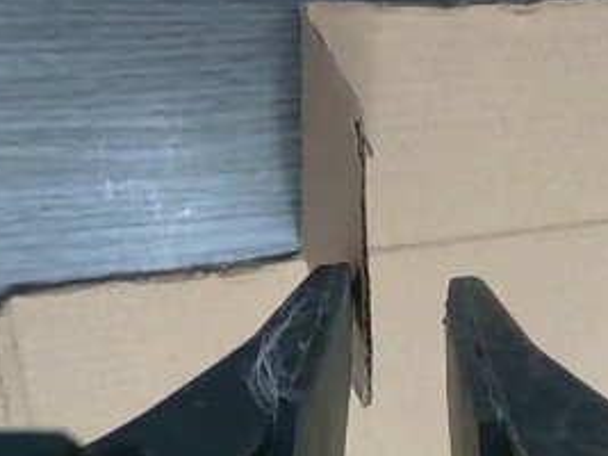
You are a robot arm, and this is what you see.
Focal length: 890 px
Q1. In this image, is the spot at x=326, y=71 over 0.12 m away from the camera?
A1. Yes

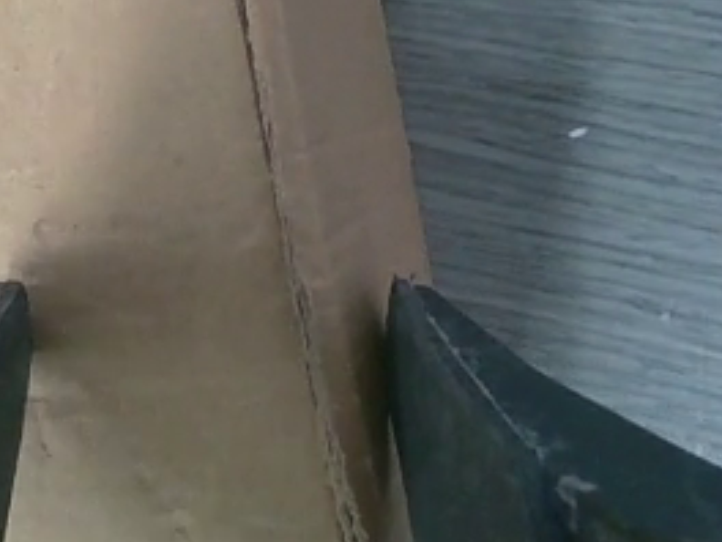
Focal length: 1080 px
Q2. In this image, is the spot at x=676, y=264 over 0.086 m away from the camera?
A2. Yes

